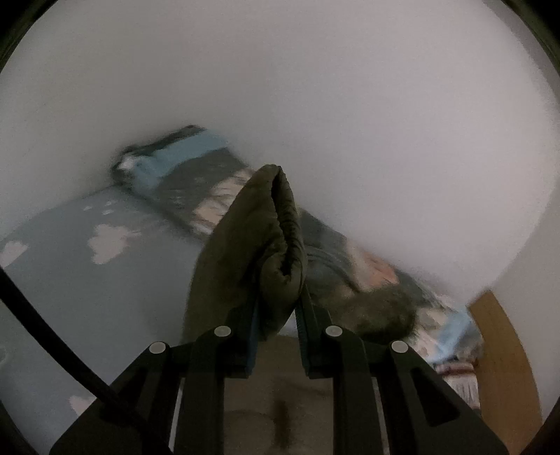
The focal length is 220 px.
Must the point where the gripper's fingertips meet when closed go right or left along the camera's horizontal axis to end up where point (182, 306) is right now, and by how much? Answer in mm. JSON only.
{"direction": "left", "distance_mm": 215}

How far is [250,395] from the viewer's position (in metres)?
0.305

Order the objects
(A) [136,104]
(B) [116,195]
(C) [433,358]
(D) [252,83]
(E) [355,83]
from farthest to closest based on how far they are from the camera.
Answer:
(D) [252,83], (E) [355,83], (C) [433,358], (B) [116,195], (A) [136,104]

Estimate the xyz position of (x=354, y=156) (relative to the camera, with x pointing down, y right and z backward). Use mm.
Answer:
(-344, 338, -877)

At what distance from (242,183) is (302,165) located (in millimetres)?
337

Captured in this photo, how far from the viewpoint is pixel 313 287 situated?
62.7cm

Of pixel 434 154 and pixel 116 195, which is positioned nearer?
pixel 116 195

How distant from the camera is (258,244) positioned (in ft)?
0.400

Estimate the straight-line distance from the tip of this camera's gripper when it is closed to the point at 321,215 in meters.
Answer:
0.930

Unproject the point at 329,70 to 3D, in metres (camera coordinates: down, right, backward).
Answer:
(-0.721, 0.222, -0.730)

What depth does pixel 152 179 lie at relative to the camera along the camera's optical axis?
0.540m

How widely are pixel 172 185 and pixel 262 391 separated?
1.866 feet

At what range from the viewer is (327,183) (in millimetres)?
959

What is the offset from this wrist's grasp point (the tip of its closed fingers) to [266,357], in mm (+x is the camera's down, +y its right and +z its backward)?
(232, -26, -280)

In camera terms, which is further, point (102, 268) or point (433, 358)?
point (433, 358)

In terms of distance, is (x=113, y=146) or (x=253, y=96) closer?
(x=113, y=146)

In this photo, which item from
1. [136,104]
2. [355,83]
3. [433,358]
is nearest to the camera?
[136,104]

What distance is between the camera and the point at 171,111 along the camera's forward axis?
0.623 meters

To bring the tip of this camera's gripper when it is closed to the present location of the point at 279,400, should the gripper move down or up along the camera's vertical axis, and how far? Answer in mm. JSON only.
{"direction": "down", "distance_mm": 269}

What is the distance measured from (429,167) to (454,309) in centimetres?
66.3

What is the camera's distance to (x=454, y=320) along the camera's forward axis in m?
0.636

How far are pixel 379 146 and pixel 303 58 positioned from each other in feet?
1.744

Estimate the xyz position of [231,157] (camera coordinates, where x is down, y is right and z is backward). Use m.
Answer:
(-0.322, -0.200, -0.849)

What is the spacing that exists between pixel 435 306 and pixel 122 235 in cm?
113.9

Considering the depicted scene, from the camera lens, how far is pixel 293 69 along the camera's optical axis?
0.766 meters

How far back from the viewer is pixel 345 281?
2.076ft

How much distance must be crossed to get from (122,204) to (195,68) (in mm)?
530
